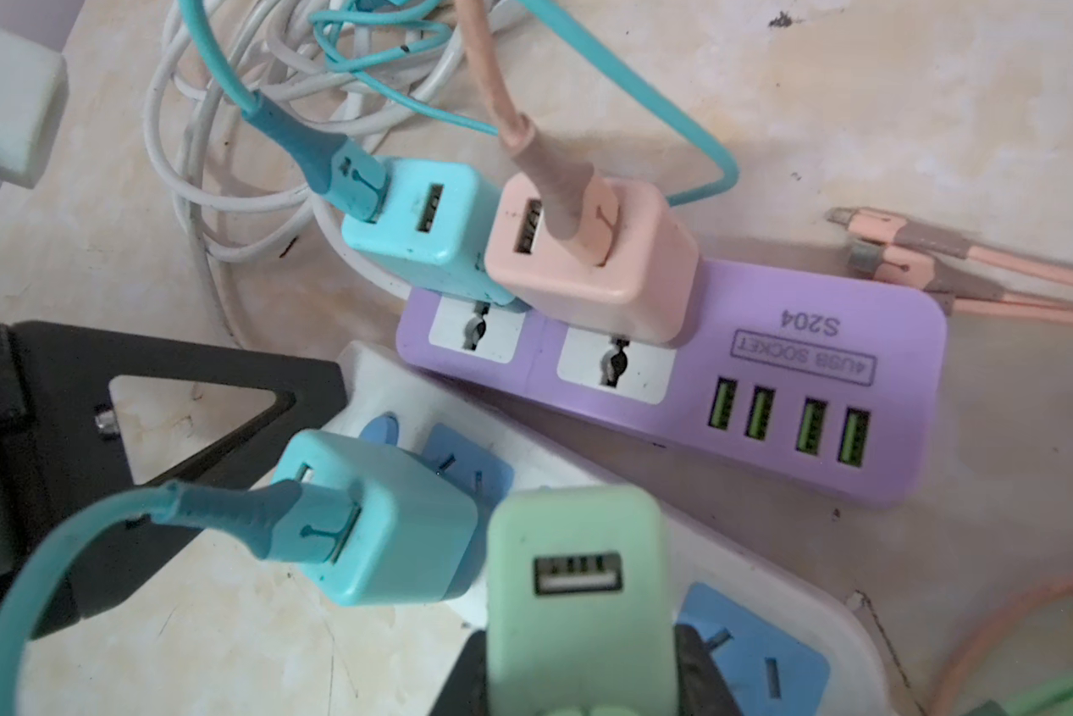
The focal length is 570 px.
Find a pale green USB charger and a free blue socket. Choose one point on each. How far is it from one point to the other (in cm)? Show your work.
Pale green USB charger: pixel (578, 580), depth ~ 7.8 cm
Free blue socket: pixel (752, 661), depth ~ 13.1 cm
Gap across the image ~ 5.5 cm
Depth gap = 13.1 - 7.8 = 5.3 cm
Distance = sqrt(gap across the image**2 + depth gap**2) = sqrt(5.5**2 + 5.3**2) = 7.6 cm
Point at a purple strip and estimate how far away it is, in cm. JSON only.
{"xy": [807, 343], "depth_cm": 14.3}
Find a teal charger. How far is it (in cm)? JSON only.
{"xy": [417, 220], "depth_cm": 14.3}
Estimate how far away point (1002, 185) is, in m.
0.164
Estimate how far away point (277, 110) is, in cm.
11.8
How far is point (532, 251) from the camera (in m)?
0.131
